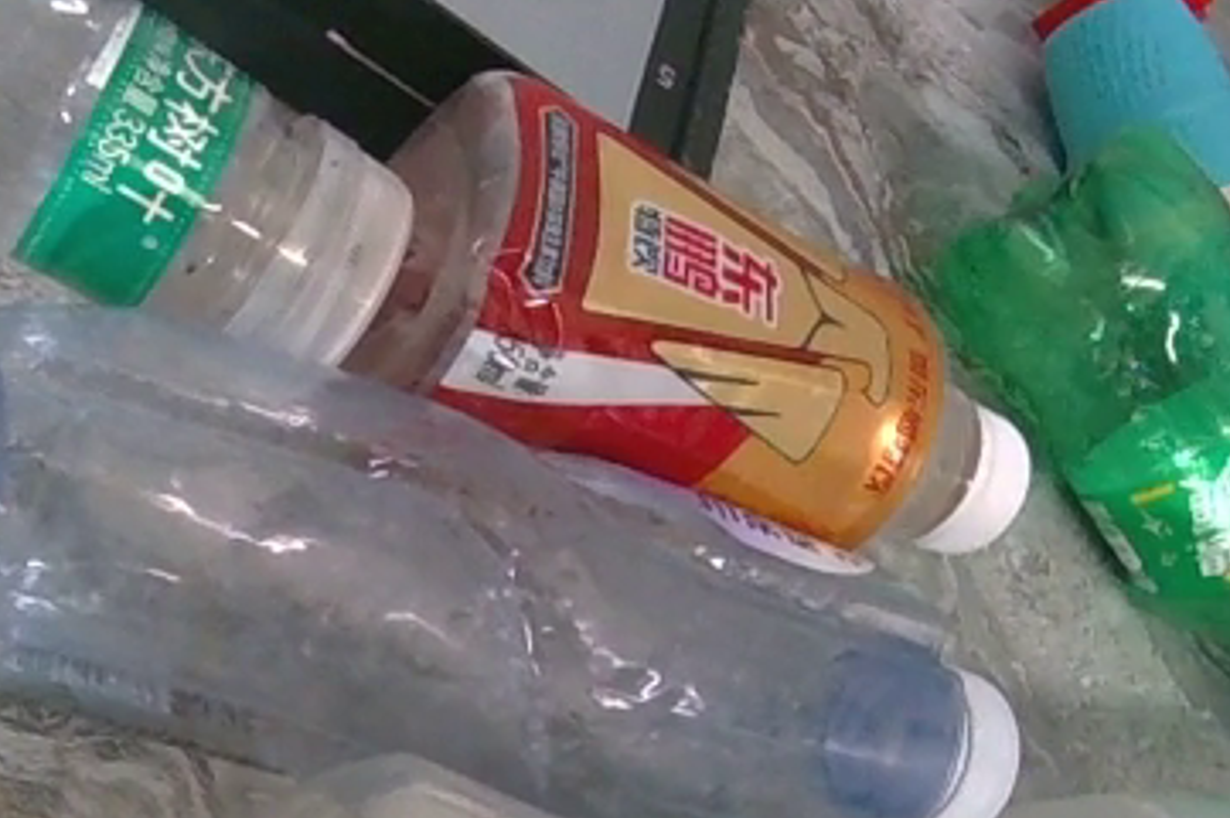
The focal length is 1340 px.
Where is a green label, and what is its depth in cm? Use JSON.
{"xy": [127, 199], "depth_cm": 17.8}
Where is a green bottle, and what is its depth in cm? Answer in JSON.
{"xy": [1187, 410], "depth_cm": 29.4}
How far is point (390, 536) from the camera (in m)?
0.166
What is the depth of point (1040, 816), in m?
0.244
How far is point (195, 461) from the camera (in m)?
0.156
